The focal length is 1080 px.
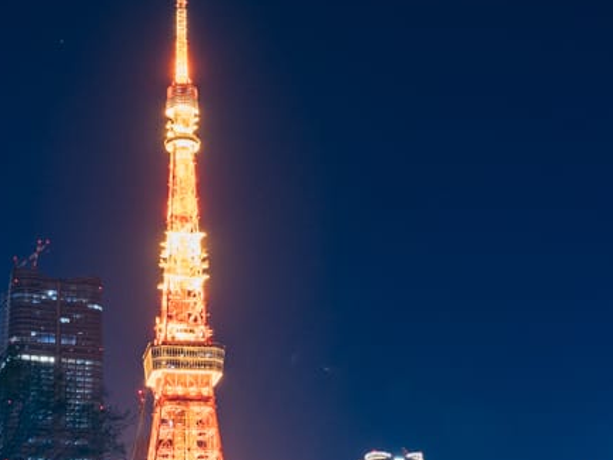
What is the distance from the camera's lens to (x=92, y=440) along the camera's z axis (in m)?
38.4

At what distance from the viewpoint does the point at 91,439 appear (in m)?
38.3

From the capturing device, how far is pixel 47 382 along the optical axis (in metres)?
37.2

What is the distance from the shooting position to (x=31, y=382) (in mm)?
36574

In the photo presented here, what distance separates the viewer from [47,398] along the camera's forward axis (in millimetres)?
36803
